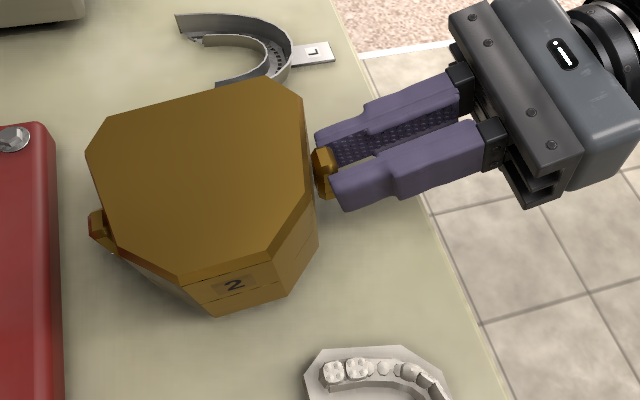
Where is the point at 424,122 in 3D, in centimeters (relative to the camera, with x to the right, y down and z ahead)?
(5.4, -4.0, 25.0)

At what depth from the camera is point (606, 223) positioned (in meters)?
1.328

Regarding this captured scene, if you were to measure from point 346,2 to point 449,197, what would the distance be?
32.38 inches

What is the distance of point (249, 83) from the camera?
236 mm

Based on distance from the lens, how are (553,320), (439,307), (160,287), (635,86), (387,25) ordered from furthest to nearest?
(387,25)
(553,320)
(439,307)
(160,287)
(635,86)

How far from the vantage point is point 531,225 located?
1.305 m

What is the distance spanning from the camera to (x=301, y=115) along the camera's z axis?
229 millimetres

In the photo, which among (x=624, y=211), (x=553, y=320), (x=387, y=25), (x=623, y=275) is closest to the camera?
(x=553, y=320)

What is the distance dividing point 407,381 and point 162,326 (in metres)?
0.126

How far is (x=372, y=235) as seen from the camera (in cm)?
28.5

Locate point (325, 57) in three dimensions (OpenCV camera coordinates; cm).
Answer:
(0.4, -10.3, 35.0)

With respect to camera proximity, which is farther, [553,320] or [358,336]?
[553,320]

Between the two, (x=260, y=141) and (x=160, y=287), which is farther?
(x=160, y=287)

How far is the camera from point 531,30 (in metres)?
0.226

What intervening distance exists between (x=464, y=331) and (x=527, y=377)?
0.989 m

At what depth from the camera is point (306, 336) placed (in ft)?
0.827

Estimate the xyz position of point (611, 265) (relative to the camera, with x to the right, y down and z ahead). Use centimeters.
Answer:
(76.5, 17.2, 126.5)

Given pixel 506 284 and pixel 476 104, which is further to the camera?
pixel 506 284

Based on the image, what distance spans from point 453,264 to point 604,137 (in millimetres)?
1069

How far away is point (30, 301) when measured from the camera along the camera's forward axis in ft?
0.736

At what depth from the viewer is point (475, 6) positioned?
0.240 meters

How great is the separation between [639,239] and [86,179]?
1443 millimetres

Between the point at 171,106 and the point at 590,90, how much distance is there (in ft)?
0.621
